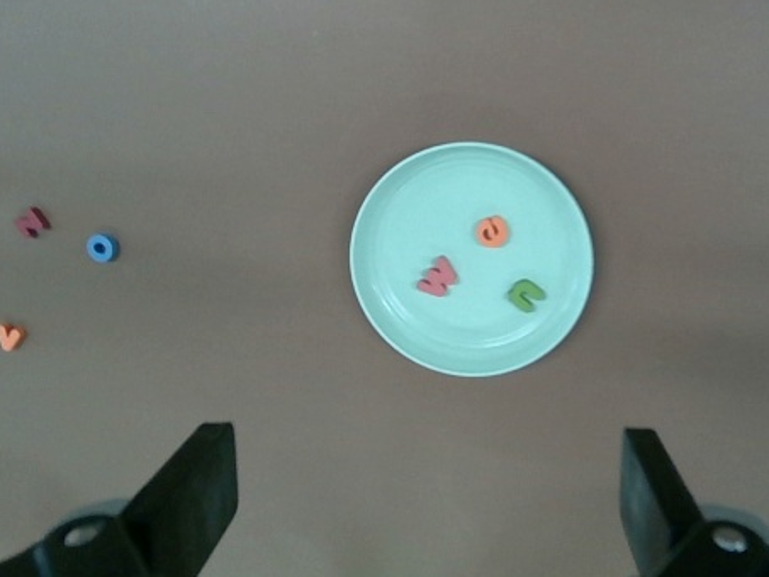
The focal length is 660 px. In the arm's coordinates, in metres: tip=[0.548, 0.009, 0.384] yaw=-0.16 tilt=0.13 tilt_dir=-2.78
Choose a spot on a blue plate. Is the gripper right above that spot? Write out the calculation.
Blue plate: pixel (471, 323)
Where the gripper would land: (512, 192)
Offset right in the image ≈ -0.035 m
Offset up in the image ≈ -0.114 m
Image right, in the arm's axes = (cos(yaw), sin(yaw)) = (cos(-0.16), sin(-0.16)) = (0.987, -0.159)
Image up, in the arm's axes = (-sin(yaw), cos(yaw)) = (0.159, 0.987)
Move = offset right × image right + offset up × image up = -0.035 × (0.987, -0.159) + (-0.114) × (0.159, 0.987) = (-0.053, -0.107) m
New position = tip + move = (0.548, 0.009) + (-0.053, -0.107) = (0.495, -0.098) m
Distance to move = √((-0.053)² + (-0.107)²) = 0.119 m
Lined up (within 0.02 m)? 0.119 ≥ 0.02, so no
